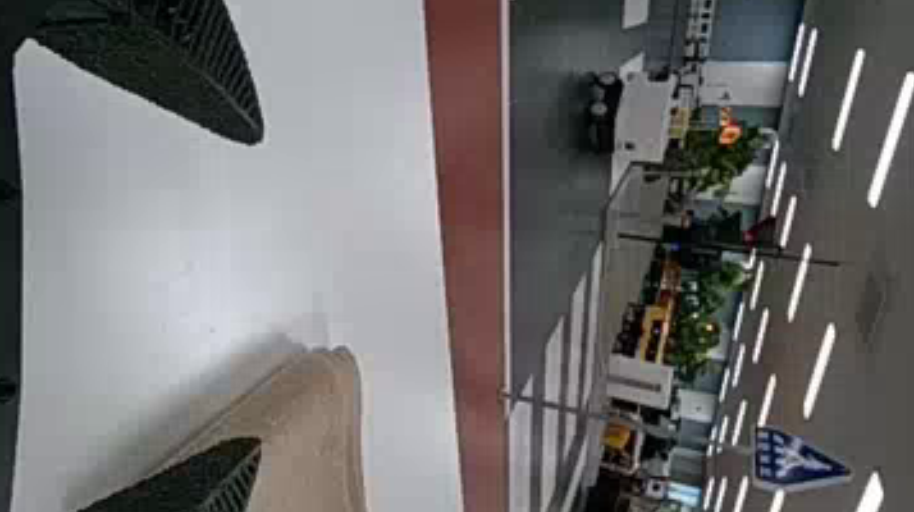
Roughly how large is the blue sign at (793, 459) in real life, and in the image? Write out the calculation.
Physical size ≈ 41.2 cm
Edge pixels: (753, 459), (833, 459)
Size in the image = 833 - 753 = 80 px
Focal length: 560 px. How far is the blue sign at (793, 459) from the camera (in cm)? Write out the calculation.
Depth = focal length · physical size / size in the image = 560 · 41.2 / 80 = 288.4 cm
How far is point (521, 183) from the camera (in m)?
3.495
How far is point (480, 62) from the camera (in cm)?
266.3
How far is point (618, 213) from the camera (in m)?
7.023
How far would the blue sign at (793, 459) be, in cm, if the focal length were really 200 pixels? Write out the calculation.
Depth = focal length · physical size / size in the image = 200 · 41.2 / 80 = 103.0 cm
